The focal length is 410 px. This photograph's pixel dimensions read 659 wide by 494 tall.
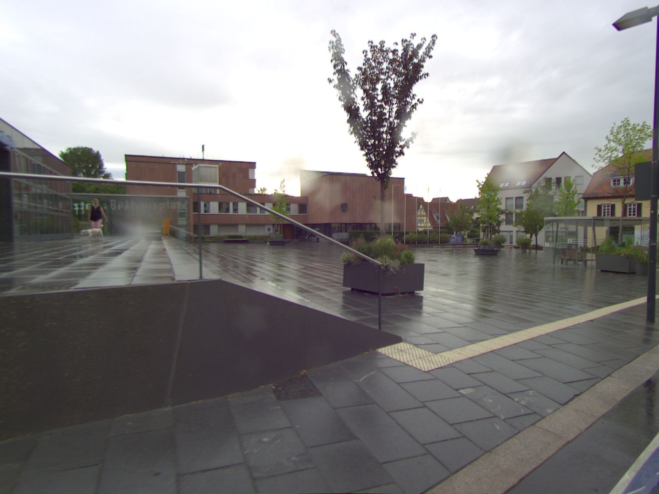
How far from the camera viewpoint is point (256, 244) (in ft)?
174

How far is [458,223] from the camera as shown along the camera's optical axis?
62.0 metres

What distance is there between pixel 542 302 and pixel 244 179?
6720cm

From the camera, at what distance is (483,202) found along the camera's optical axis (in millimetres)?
35984

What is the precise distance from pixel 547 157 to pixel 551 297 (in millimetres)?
78520

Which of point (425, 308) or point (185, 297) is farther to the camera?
point (425, 308)

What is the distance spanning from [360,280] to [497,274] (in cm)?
871

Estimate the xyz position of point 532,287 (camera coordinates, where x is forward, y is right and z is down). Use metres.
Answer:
(12.46, 6.31, 1.19)

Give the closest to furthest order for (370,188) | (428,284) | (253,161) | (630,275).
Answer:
(428,284), (630,275), (370,188), (253,161)

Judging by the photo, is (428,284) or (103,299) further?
(428,284)

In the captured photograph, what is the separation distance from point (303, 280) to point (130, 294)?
8904 millimetres

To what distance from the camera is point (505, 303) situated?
356 inches

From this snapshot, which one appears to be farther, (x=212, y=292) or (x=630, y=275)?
(x=630, y=275)

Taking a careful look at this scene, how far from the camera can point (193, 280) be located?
4078mm

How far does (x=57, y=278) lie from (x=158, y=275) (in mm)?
884

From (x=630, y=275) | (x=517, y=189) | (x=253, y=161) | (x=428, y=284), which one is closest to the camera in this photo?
(x=428, y=284)

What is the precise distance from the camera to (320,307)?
774 centimetres

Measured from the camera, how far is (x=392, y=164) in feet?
33.8

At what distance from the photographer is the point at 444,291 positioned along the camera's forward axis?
10.8m

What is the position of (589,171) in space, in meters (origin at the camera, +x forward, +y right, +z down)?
(67.70, 44.24, -12.43)

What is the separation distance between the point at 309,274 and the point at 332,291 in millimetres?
4576

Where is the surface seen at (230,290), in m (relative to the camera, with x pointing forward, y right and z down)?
(4.04, -0.96, 0.41)

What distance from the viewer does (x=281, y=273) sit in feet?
47.7
